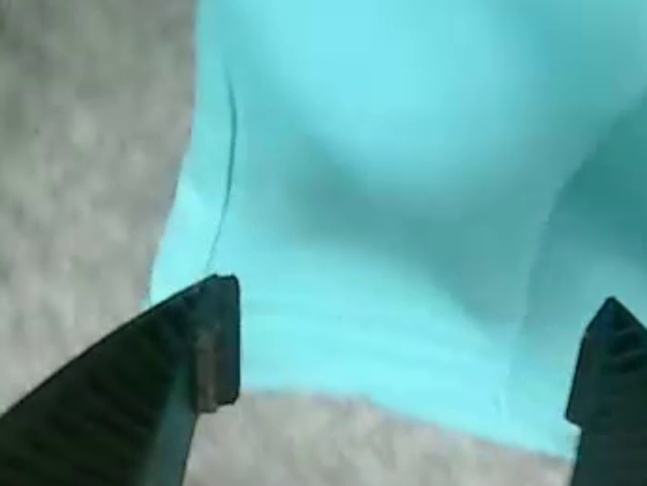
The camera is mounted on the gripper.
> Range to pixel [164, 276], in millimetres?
~159 mm
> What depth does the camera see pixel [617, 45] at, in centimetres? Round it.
~13 cm
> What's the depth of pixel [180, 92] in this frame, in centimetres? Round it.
~13 cm
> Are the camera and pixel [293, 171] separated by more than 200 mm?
nope
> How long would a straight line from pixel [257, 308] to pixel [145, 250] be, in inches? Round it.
~1 in
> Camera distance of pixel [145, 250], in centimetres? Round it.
~15 cm
